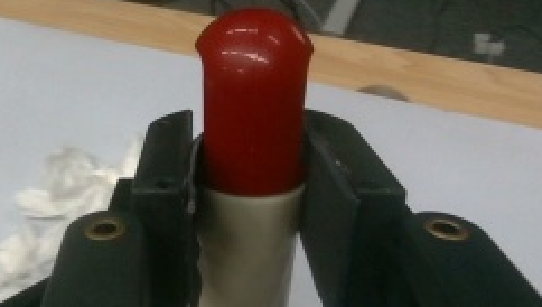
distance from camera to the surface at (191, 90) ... 16.2 inches
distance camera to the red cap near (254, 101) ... 3.3 inches
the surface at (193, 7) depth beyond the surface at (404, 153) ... 52.2 inches
